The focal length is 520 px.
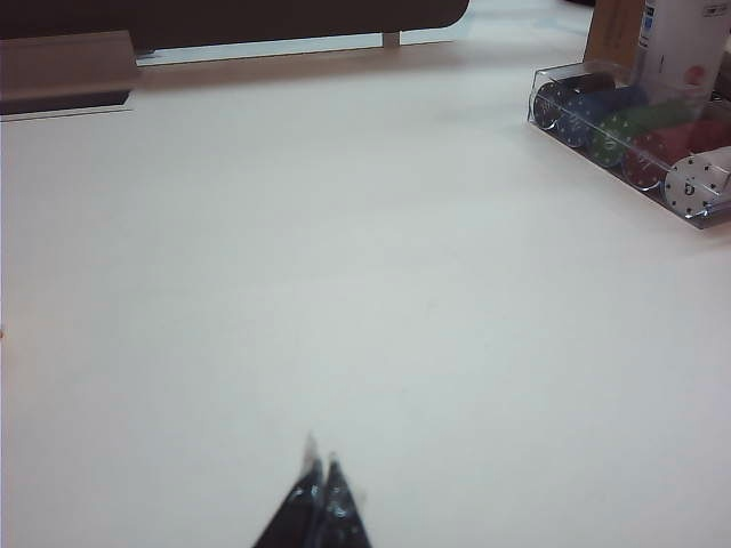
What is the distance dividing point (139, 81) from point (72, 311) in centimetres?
42.8

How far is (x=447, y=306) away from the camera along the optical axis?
30.2 centimetres

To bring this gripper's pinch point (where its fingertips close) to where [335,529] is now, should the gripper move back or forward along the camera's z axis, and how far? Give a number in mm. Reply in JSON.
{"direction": "back", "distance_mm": 18}

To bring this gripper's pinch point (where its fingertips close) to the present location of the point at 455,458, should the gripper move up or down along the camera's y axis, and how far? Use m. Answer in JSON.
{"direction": "down", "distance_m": 0.043}

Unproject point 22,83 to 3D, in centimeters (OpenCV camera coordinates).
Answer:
(-41.9, -22.6, 62.2)

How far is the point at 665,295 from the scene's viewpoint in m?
0.303

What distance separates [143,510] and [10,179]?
0.362 meters

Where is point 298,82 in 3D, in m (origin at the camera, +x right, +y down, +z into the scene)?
(-0.087, -0.224, 0.614)

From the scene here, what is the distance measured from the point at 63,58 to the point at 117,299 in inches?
17.78

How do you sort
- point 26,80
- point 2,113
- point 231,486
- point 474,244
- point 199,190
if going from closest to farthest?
point 231,486
point 474,244
point 199,190
point 2,113
point 26,80

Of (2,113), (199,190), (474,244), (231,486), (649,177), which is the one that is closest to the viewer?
(231,486)

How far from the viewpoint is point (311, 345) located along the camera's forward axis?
11.05 inches

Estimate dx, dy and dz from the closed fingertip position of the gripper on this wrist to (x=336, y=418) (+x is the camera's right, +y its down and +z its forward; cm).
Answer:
(-0.8, 3.1, 14.8)

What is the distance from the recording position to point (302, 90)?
592 millimetres

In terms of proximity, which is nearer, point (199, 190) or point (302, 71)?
point (199, 190)

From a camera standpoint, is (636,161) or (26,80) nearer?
(636,161)

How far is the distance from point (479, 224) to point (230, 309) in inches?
7.11

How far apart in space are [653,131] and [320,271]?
0.866 feet

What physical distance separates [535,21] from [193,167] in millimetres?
609

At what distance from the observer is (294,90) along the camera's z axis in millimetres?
593

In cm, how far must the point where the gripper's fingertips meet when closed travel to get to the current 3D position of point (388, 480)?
13.4

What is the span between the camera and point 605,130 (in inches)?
16.19

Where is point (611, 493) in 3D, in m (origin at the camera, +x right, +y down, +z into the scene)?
(0.097, 0.090, 0.211)

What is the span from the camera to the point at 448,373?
0.263 m

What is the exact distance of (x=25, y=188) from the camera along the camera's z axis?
43.0 cm

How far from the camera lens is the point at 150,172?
17.53 inches

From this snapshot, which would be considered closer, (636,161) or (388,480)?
(388,480)
